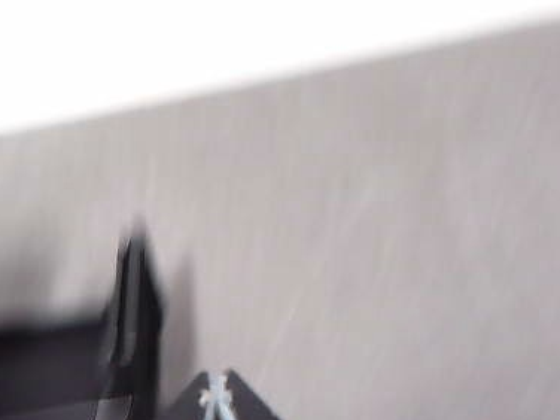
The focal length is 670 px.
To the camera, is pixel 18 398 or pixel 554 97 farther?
pixel 554 97

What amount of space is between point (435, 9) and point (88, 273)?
1.741 feet

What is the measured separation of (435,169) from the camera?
24.16 inches

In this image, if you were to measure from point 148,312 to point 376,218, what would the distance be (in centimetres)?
21.4

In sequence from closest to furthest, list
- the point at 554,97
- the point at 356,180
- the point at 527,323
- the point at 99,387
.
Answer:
the point at 99,387
the point at 527,323
the point at 356,180
the point at 554,97

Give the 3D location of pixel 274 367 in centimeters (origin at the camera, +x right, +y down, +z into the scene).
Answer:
(-0.3, 10.6, 44.7)

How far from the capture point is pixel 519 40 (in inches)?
31.19

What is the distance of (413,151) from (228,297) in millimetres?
241

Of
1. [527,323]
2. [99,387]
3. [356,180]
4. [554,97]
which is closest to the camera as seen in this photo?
[99,387]

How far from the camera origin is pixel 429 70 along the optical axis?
0.763m

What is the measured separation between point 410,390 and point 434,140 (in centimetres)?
29.8

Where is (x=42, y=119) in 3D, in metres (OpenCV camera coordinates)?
(-0.284, -0.108, 0.791)

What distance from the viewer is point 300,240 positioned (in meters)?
0.555

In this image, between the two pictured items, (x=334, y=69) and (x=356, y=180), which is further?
(x=334, y=69)

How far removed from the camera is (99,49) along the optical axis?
2.598 ft

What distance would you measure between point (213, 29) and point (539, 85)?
0.359m

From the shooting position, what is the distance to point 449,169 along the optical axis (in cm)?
61.1

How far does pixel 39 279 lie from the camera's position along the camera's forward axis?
1.815 feet

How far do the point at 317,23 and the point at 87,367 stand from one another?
1.718 feet

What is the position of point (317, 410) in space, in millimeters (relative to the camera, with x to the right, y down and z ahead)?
(24, 125, 414)

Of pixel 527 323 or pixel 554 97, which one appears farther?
pixel 554 97

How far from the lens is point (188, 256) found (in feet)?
1.818

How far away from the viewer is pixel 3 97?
80.1 cm
